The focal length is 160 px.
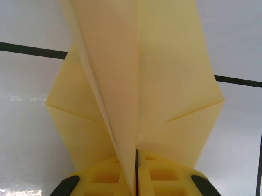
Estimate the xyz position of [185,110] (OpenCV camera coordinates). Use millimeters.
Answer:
(34, 6, 99)

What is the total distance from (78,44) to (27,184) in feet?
0.243

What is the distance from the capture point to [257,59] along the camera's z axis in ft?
0.374

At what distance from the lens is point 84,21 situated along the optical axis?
0.268 feet

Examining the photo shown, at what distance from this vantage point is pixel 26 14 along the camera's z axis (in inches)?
2.98

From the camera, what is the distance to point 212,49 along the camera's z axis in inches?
4.08

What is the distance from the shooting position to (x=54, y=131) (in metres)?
0.081

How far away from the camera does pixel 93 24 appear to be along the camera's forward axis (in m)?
0.083

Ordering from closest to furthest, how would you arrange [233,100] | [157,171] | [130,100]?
[157,171]
[130,100]
[233,100]

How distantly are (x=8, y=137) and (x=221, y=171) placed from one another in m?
0.128

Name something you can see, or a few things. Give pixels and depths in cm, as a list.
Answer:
- paper plane (139, 81): 9.1 cm

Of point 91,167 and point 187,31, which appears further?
point 187,31

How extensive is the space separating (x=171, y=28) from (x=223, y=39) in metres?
0.040

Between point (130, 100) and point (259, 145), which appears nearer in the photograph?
point (130, 100)

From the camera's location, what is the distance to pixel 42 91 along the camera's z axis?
7.9 cm

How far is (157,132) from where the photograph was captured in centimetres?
9.5

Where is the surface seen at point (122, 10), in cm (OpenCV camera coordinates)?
(-0.4, -4.8, 8.6)

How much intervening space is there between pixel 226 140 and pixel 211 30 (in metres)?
0.074
